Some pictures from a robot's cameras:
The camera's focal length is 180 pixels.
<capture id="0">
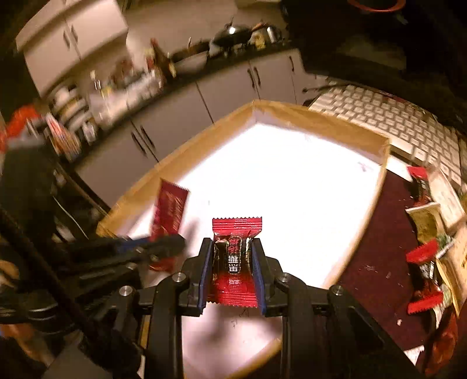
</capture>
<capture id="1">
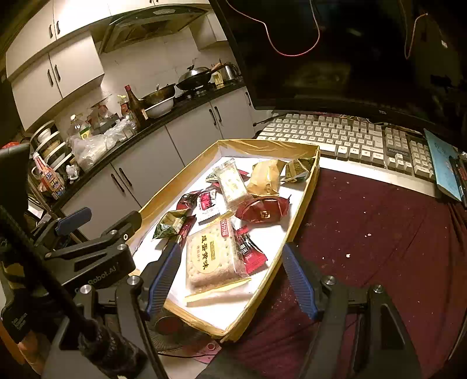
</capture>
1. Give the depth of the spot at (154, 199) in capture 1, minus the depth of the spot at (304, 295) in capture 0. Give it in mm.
227 millimetres
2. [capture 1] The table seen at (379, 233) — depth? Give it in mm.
169 millimetres
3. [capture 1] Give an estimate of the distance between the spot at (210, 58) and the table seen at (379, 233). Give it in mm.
2036 millimetres
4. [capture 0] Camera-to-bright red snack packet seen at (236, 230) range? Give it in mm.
127 millimetres
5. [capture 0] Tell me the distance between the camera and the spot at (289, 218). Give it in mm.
168 millimetres
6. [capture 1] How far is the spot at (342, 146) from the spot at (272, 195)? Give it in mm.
176 millimetres
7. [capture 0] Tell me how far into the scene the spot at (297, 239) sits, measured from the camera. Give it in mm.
152 millimetres
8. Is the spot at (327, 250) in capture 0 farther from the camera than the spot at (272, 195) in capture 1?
Nope
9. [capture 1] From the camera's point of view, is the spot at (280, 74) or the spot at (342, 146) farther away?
The spot at (280, 74)
